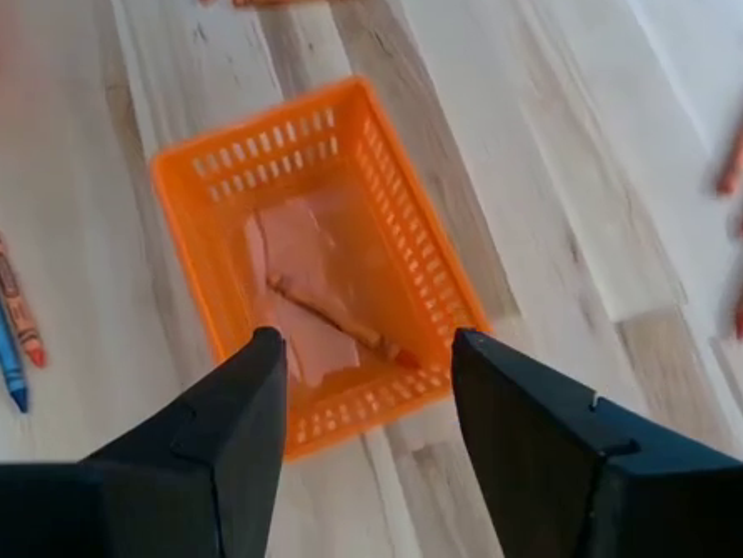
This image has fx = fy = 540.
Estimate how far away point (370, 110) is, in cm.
25.9
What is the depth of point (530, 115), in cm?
31.5
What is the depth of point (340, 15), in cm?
33.6
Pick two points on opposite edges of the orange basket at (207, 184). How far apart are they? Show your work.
Physical size ≈ 15.2 cm
Opposite edges: (260, 114), (383, 423)
Size in the image = sqrt((383 - 260)^2 + (423 - 114)^2) = 333 px
